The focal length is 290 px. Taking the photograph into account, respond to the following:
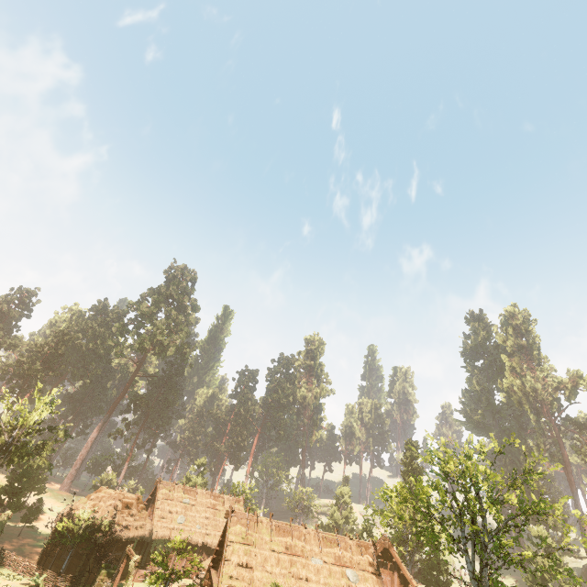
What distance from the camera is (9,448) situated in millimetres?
31484

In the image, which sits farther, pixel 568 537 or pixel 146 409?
pixel 146 409

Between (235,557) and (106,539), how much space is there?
49.9ft

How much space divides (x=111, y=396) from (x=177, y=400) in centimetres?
2095

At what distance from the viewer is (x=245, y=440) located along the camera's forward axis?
73.7 metres

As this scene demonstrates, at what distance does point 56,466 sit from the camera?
215ft

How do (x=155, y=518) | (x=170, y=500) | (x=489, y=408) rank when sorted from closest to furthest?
(x=155, y=518), (x=170, y=500), (x=489, y=408)

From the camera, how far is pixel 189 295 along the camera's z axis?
78.4 meters

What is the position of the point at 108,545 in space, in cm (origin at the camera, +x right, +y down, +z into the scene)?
(-1595, 2173, 2533)

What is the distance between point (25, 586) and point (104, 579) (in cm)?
543

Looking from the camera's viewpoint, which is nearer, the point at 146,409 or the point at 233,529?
the point at 233,529

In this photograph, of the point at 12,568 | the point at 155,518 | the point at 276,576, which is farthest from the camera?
the point at 155,518

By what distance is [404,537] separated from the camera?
1580 inches

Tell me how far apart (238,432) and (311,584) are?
192ft

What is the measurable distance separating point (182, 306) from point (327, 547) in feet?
211

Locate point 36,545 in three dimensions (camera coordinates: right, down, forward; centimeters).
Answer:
(-2808, 2748, 3203)

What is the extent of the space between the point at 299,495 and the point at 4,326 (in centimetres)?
7213

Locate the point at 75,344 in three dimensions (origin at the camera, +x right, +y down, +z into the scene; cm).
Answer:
(-4734, 1106, 6378)

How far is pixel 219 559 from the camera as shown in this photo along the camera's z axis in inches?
928

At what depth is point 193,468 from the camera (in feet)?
172

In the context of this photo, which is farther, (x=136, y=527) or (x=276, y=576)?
(x=136, y=527)

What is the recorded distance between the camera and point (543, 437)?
65.4 m

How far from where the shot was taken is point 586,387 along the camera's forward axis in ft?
210
